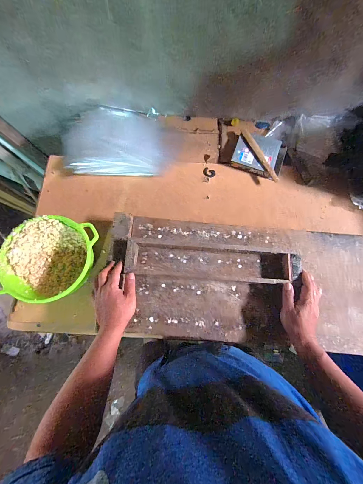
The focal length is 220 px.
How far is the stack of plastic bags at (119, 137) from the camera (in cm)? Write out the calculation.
Opposite edges: (62, 142), (162, 142)
Physical size ~ 31.8 cm
Apparent size = 162 - 62 = 100 px
Depth = focal length * physical size / apparent size = 220 * 31.8 / 100 = 70.0 cm
